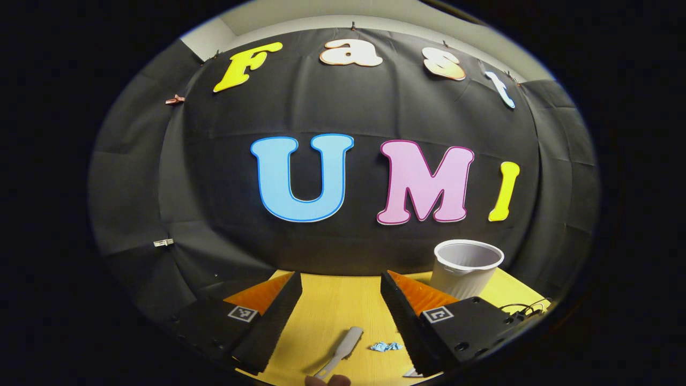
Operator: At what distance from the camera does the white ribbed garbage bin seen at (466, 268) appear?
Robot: 10.9 inches.
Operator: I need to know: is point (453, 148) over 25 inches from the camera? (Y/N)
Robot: N.
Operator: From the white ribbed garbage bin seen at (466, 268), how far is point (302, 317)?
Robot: 18.1 inches.
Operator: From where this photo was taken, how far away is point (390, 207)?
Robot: 19.4 inches.
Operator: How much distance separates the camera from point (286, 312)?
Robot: 3.7 inches.
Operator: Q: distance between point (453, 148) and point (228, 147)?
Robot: 28.6 inches.
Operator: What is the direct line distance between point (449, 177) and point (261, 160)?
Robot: 22.7 inches.
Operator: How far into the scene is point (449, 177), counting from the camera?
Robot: 18.3 inches.
